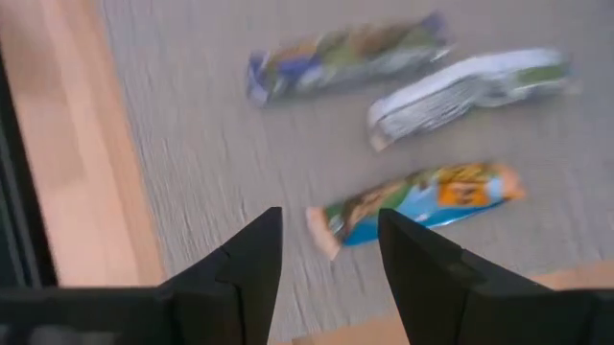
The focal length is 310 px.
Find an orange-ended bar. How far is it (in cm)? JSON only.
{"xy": [417, 203], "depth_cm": 18.4}
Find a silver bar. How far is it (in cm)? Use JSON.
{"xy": [470, 87], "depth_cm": 17.8}
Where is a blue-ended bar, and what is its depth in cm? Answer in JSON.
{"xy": [341, 54], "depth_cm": 18.9}
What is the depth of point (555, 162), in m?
0.196
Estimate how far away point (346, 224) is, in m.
0.188
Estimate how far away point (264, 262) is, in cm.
7.5
